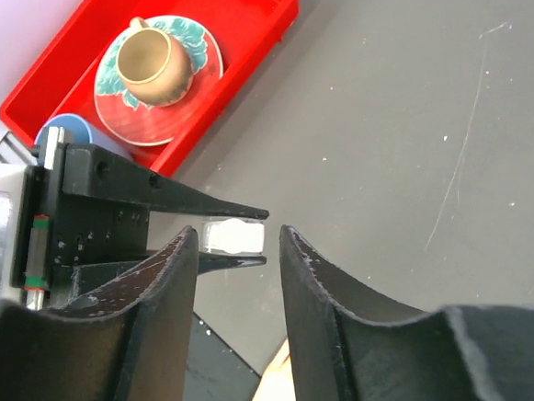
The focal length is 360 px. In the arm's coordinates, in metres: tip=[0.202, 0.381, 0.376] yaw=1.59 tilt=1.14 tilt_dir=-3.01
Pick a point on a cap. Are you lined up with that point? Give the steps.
Cap: at (234, 234)
Spot straight below the gripper: (264, 244)
Offset right in the image ≈ -0.015 m
Offset up in the image ≈ 0.005 m
Image right, in the arm's axes = (cos(yaw), sin(yaw)) = (cos(1.59), sin(1.59)) = (-0.019, 1.000)
Image up, in the arm's axes = (-sin(yaw), cos(yaw)) = (-1.000, -0.019)
Move = offset right · image right + offset up · image up = -0.015 · (-0.019, 1.000) + 0.005 · (-1.000, -0.019) = (-0.005, -0.015) m
Target = tip + move = (0.202, 0.381) + (-0.005, -0.015) = (0.197, 0.366) m
Distance to move = √((-0.005)² + (-0.015)²) = 0.016 m
Lined up (within 0.02 m)? 0.016 < 0.02, so yes
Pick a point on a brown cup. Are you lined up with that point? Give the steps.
Brown cup: at (152, 61)
Spot straight below the gripper: (264, 244)
Offset right in the image ≈ -0.204 m
Offset up in the image ≈ 0.287 m
Image right, in the arm's axes = (cos(yaw), sin(yaw)) = (cos(1.59), sin(1.59)) = (-0.019, 1.000)
Image up, in the arm's axes = (-sin(yaw), cos(yaw)) = (-1.000, -0.019)
Move = offset right · image right + offset up · image up = -0.204 · (-0.019, 1.000) + 0.287 · (-1.000, -0.019) = (-0.283, -0.209) m
Target = tip + move = (0.202, 0.381) + (-0.283, -0.209) = (-0.081, 0.172) m
Distance to move = √((-0.283)² + (-0.209)²) = 0.352 m
Lined up (within 0.02 m)? 0.352 ≥ 0.02, so no
